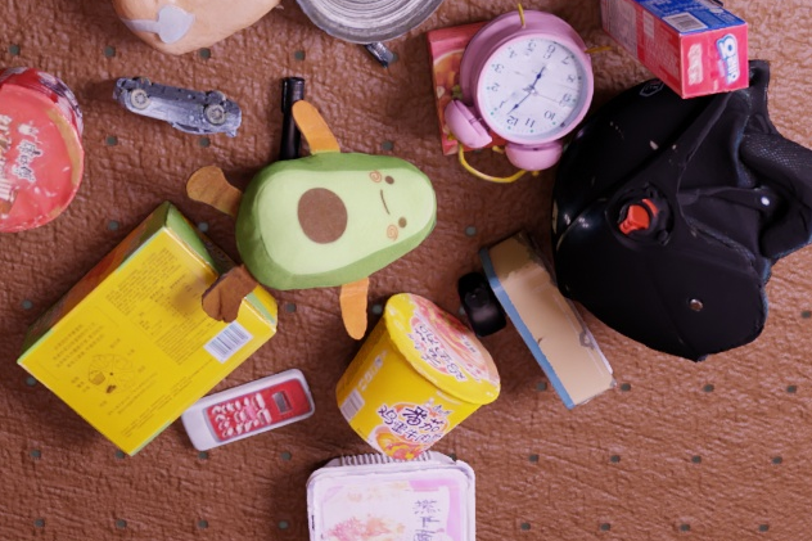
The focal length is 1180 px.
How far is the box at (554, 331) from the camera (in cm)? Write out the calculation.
Endpoints: (495, 243), (595, 395)
True span: about 17.9 cm
Apparent span = sqrt((595 - 495)^2 + (395 - 243)^2) = 182 px
Distance = focal length * true span / apparent span = 1180 * 17.9 / 182 = 116.1 cm
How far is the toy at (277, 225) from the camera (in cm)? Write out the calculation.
Endpoints: (188, 196), (436, 198)
True span: about 23.1 cm
Apparent span = sqrt((436 - 188)^2 + (198 - 196)^2) = 248 px
Distance = focal length * true span / apparent span = 1180 * 23.1 / 248 = 109.9 cm
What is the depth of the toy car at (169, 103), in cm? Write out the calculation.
Endpoints: (114, 96), (241, 117)
True span: about 12.0 cm
Apparent span = sqrt((241 - 114)^2 + (117 - 96)^2) = 129 px
Distance = focal length * true span / apparent span = 1180 * 12.0 / 129 = 109.8 cm
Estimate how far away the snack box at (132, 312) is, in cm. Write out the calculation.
Endpoints: (47, 389), (204, 239)
True span: about 21.4 cm
Apparent span = sqrt((204 - 47)^2 + (389 - 239)^2) = 217 px
Distance = focal length * true span / apparent span = 1180 * 21.4 / 217 = 116.4 cm
